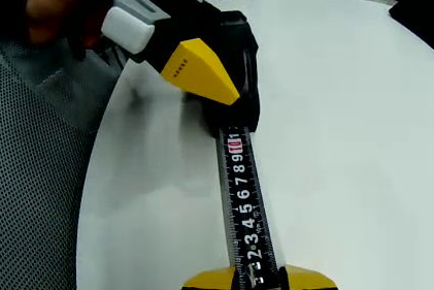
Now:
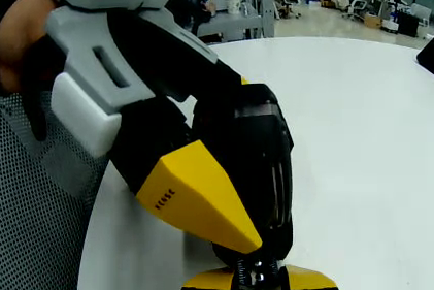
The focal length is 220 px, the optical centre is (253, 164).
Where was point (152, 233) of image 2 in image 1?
[153, 130]
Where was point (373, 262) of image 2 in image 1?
[330, 142]
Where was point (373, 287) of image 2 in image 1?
[332, 160]
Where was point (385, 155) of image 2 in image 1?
[343, 74]
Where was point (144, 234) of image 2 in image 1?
[147, 132]
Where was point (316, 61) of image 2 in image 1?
[292, 10]
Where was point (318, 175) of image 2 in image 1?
[284, 84]
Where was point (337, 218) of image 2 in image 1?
[299, 110]
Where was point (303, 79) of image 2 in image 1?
[278, 23]
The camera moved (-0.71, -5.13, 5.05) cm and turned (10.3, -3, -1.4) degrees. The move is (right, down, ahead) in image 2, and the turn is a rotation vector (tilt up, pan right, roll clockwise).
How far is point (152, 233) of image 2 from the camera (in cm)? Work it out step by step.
Same point in image 1: (153, 130)
Lens distortion: too large to triangulate
Estimated depth ≈ 14.6 cm
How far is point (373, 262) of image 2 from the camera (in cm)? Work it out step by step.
Same point in image 1: (330, 142)
Lens distortion: too large to triangulate
Estimated depth ≈ 12.1 cm
